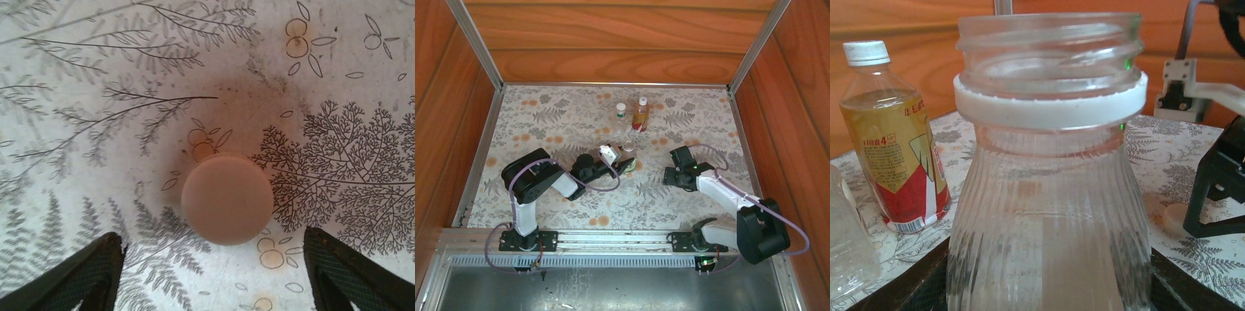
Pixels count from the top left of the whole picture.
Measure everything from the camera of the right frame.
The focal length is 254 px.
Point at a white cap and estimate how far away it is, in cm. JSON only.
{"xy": [866, 52], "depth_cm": 19.7}
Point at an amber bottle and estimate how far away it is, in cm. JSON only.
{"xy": [892, 162], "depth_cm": 22.2}
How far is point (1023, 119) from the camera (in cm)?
6.0
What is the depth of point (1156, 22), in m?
0.50
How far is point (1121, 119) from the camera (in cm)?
6.3
